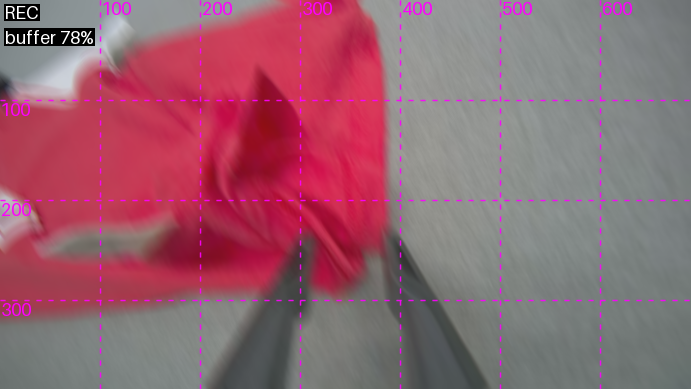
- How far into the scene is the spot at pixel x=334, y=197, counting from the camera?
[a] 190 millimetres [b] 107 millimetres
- b
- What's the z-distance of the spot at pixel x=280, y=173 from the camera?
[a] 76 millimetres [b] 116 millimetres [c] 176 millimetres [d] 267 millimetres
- b
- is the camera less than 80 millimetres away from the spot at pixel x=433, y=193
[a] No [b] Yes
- a
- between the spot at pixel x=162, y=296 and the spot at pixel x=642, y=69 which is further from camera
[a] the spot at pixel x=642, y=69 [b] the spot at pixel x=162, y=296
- b
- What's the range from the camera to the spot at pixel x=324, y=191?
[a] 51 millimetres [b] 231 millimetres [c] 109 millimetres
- c
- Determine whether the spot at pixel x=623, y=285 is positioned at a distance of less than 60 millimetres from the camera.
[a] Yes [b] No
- b
